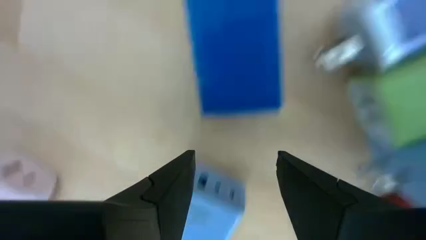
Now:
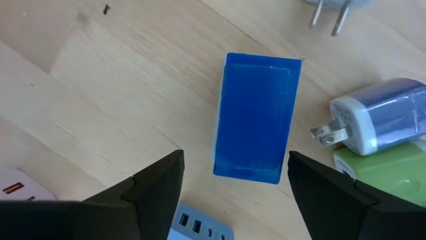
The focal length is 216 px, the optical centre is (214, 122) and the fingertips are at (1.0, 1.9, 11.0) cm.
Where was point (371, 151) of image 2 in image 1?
[393, 58]
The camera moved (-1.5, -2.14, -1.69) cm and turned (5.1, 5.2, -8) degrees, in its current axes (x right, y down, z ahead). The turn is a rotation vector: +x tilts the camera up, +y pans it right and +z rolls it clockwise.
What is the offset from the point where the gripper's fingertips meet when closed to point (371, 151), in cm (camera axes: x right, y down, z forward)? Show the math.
In image 1: (393, 58)
Lens distortion: small
With the camera's turn undone = (393, 58) rotated by (-5.1, -5.2, 8) degrees = (365, 104)
Parallax in y = 104 − 151 = -47 px
Pixels from centre = 104 − 122 = -18 px
Depth = (focal length × move down − pixels from centre × move ahead) / parallax = (216 × (-2.14) − (-18) × (-1.69)) / (-47) = (-462.24 − 30.42) / (-47) = -492.66 / (-47) = 10.5 cm
Right of the camera = (x − centre x) × depth / focal length = (371 − 214) × 10.5 / 216 = 7.6 cm
Down from the camera = (y − centre y) × depth / focal length = (151 − 122) × 10.5 / 216 = 1.4 cm
Offset = (right, down, depth) − fingertips = (7.6, 1.4, 10.5) − (1.0, 1.9, 11.0) = (6.6, -0.5, -0.5) cm
If I closed now, would that point be between the fingertips? no
